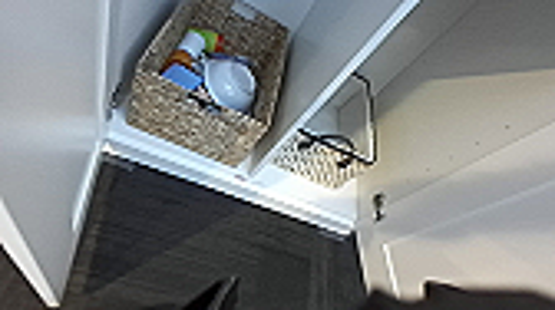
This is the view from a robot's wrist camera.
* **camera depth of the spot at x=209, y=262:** 76.8 cm
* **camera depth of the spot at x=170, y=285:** 69.8 cm
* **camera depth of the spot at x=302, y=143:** 81.2 cm
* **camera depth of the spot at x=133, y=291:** 65.5 cm
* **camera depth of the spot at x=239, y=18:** 97.6 cm
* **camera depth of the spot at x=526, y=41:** 65.9 cm
